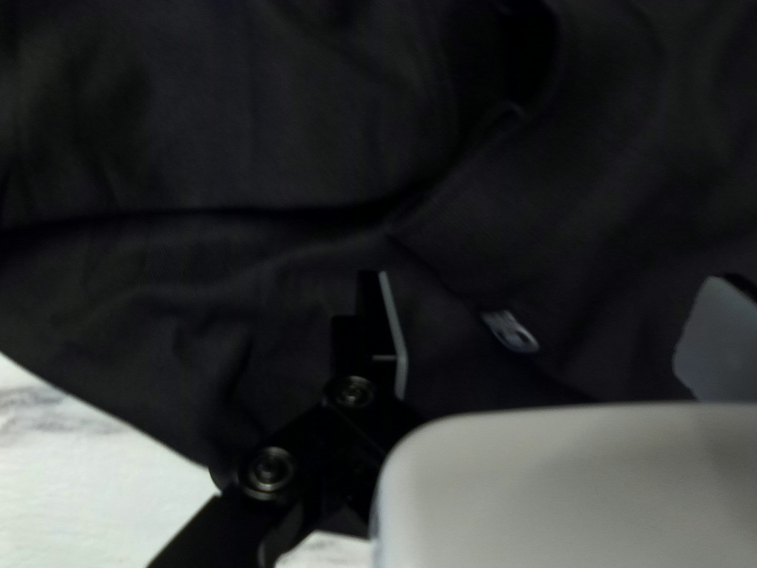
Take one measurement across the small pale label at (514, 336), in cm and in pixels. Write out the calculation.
True span ≈ 2.1 cm
Endpoints: (489, 311), (531, 353)
Span in pixels = √((531 − 489)² + (353 − 311)²) = 59 px
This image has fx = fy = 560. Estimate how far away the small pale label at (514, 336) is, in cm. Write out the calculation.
Distance = focal length × true span / span in pixels = 560 × 2.1 / 59 = 19.9 cm
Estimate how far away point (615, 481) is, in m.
0.067
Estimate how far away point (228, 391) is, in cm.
19.0
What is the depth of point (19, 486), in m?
0.234
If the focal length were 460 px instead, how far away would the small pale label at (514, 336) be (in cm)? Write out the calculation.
Distance = focal length × true span / span in pixels = 460 × 2.1 / 59 = 16.4 cm
